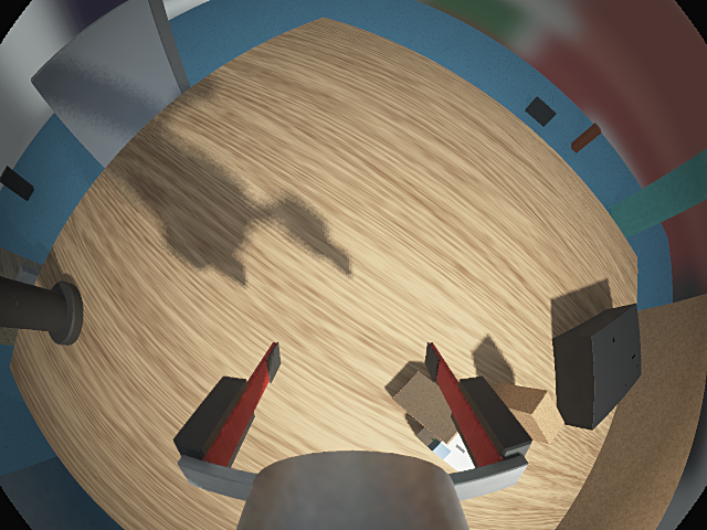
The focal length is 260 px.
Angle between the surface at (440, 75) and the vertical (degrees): 90°
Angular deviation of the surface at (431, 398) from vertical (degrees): 47°
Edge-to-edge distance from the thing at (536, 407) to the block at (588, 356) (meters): 0.091 meters
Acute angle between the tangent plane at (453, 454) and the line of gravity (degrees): 90°
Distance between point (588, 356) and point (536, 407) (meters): 0.144 meters
